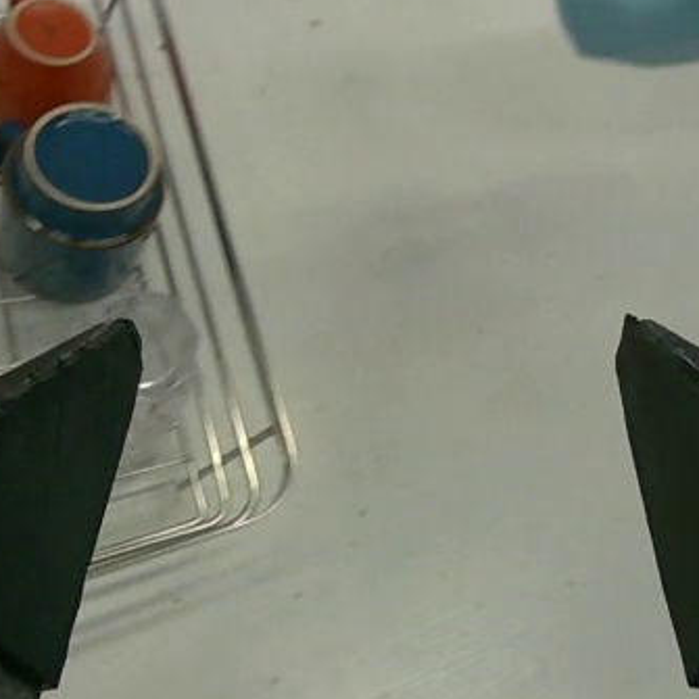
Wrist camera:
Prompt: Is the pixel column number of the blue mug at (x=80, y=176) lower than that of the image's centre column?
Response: yes

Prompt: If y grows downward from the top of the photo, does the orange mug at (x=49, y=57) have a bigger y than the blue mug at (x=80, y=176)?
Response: no

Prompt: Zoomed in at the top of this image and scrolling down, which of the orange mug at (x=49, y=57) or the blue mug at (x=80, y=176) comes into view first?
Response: the orange mug

